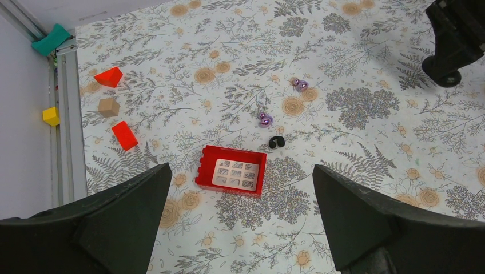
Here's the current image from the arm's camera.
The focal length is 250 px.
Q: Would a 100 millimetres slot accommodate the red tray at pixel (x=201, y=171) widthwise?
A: yes
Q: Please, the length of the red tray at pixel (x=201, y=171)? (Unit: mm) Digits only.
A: 100
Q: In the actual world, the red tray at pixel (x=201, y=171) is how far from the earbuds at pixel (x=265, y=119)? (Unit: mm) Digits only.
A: 139
